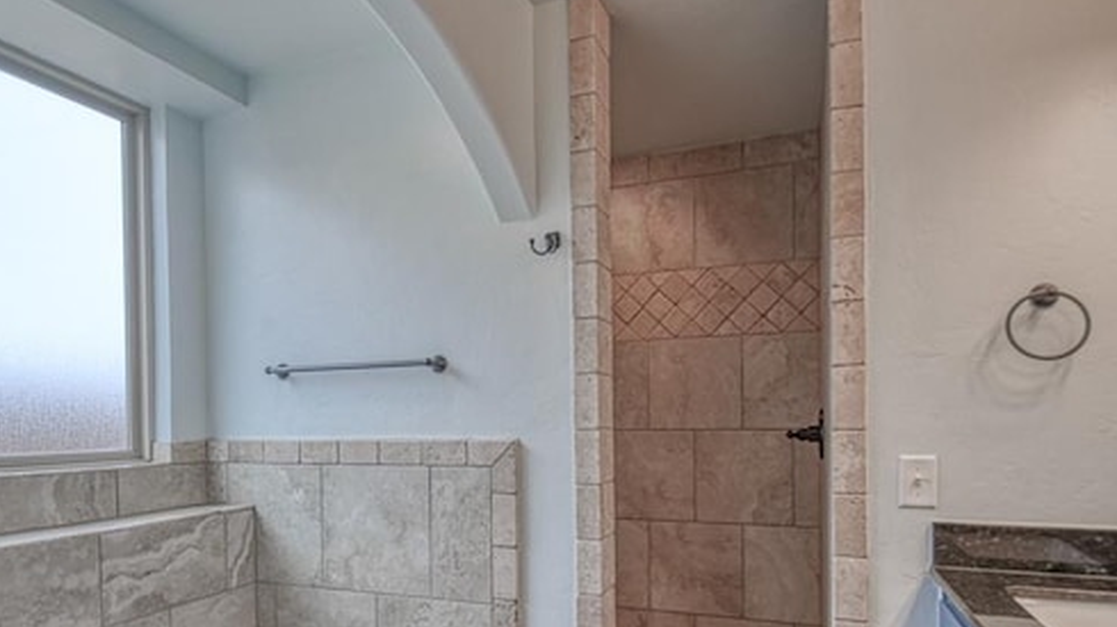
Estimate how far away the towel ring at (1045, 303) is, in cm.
161.2
